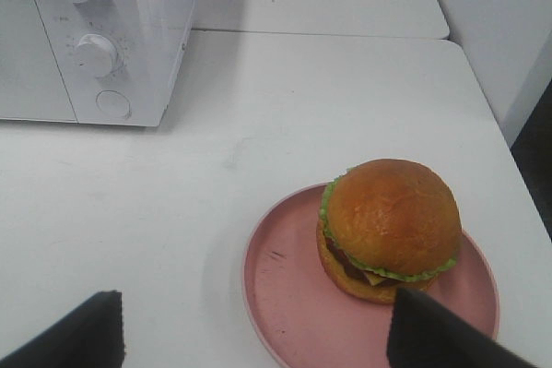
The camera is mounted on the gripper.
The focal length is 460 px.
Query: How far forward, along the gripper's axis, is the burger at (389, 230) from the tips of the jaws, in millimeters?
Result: About 183 millimeters.
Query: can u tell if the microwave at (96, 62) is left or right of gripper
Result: Left.
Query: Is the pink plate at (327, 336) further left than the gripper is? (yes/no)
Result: No.
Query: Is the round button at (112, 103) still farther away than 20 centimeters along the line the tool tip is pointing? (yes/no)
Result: Yes.
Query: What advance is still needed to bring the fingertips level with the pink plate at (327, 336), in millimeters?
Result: About 201 millimeters.
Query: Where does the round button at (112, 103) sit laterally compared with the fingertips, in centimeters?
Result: Left 14.3 centimeters.
